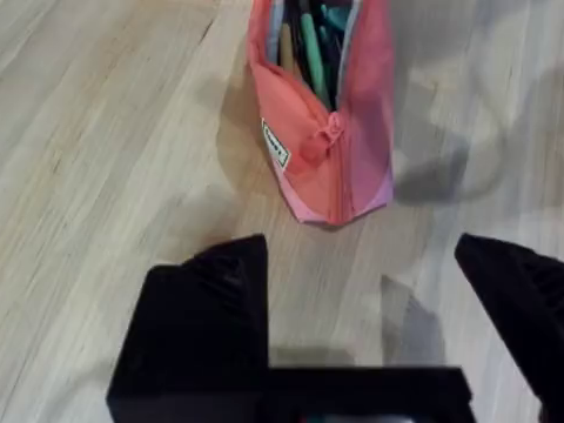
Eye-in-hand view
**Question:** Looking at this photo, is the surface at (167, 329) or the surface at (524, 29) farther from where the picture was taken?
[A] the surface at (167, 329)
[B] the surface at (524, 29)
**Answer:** B

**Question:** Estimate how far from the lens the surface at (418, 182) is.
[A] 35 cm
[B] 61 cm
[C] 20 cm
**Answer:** A

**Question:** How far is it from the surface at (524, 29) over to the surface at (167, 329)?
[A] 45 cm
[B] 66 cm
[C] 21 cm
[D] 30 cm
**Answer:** A

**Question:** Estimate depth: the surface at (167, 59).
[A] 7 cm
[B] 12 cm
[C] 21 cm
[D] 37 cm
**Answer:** D

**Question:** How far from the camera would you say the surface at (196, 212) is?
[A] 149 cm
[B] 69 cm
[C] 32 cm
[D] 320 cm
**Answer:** C

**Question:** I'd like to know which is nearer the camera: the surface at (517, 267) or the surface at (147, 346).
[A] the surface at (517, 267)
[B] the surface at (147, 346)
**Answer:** B

